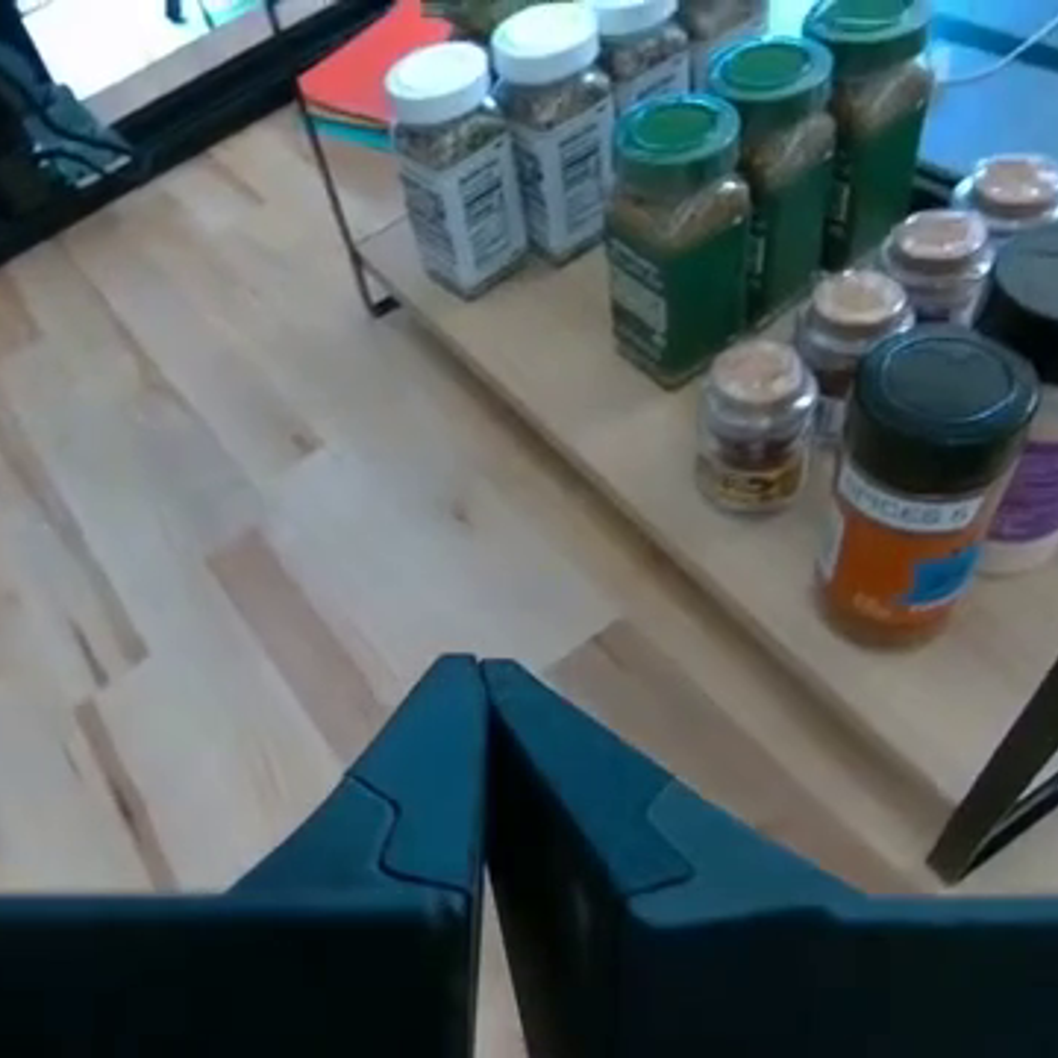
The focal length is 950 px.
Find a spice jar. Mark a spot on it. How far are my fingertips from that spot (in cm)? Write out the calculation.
Where the fingertips would meet: at (483, 695), depth ~ 10.9 cm
Spice jar: at (448, 121), depth ~ 40.4 cm
Forward = object depth - fingertip depth = 40.4 - 10.9 = 29.5 cm
Right of the fingertips ~ 1.4 cm
Down from the fingertips ~ -19.3 cm
Straight-line distance = sqrt(forward**2 + right**2 + down**2) = sqrt(29.5**2 + 1.4**2 + (-19.3)**2) = 35.3 cm
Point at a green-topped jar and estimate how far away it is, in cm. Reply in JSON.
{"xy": [768, 72], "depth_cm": 34.5}
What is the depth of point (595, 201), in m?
0.451
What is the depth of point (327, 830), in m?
0.066
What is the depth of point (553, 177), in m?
0.430
